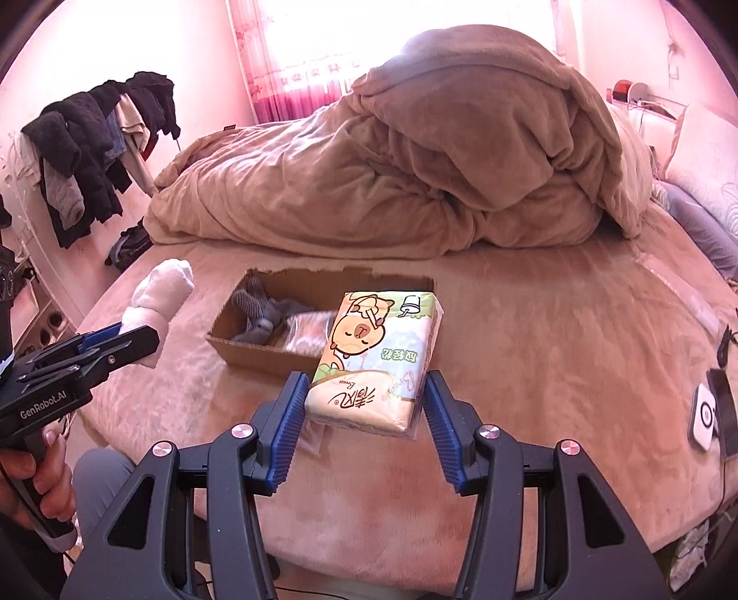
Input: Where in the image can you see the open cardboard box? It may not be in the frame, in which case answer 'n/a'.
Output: 240,350
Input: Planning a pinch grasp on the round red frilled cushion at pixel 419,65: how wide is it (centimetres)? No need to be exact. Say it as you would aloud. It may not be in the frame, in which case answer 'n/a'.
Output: n/a
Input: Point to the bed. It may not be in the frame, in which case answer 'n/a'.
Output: 529,333
